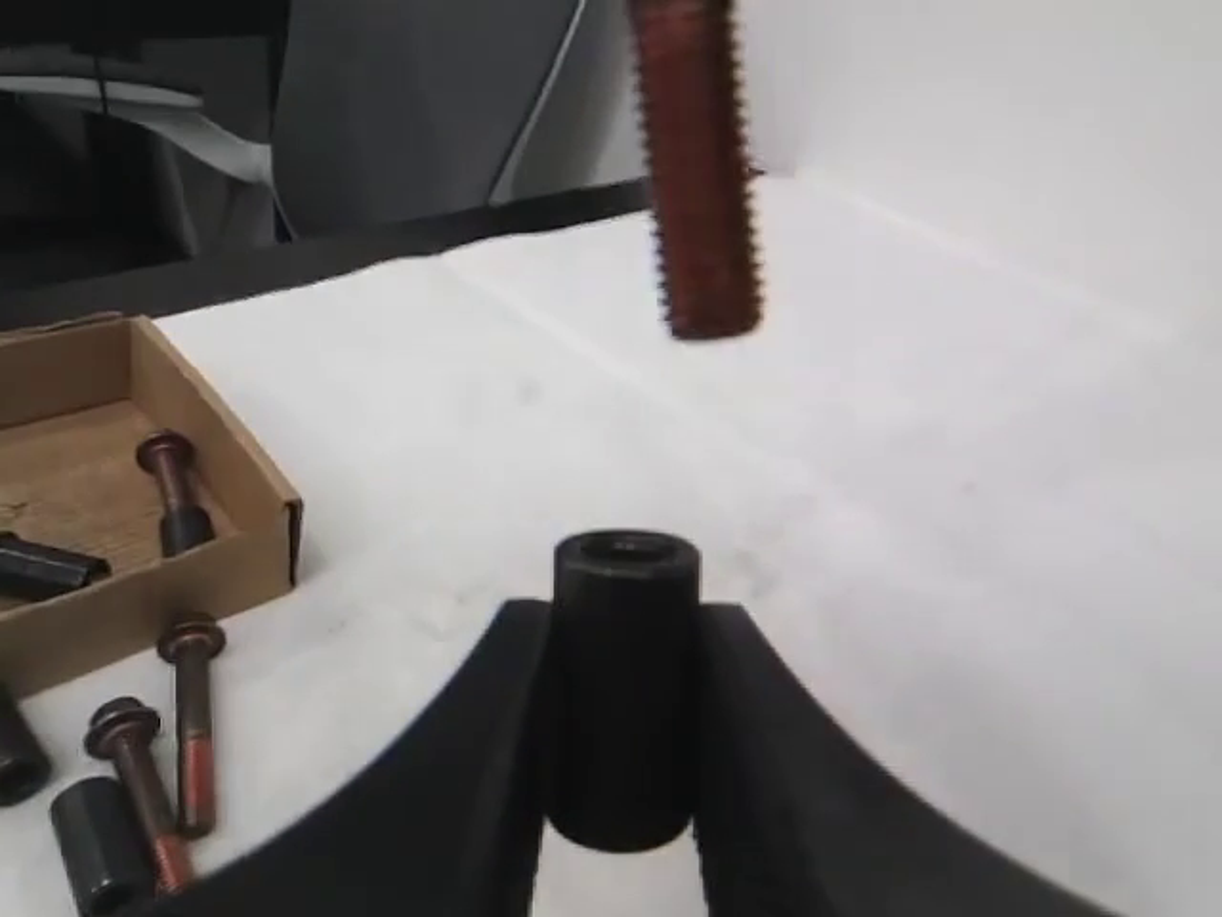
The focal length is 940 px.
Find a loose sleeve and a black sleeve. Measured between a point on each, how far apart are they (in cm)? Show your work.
Loose sleeve: at (96, 845), depth ≈ 24.4 cm
Black sleeve: at (625, 717), depth ≈ 10.2 cm
Gap across the image ≈ 15.5 cm
Depth gap = 24.4 - 10.2 = 14.2 cm
Straight-line distance = sqrt(gap across the image^2 + depth gap^2) = sqrt(15.5^2 + 14.2^2) = 21.0 cm
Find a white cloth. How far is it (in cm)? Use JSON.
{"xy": [955, 497], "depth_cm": 46.0}
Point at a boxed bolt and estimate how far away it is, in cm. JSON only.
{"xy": [168, 480], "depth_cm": 36.7}
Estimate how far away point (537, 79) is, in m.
0.86
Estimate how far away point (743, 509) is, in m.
0.43
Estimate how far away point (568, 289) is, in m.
0.59
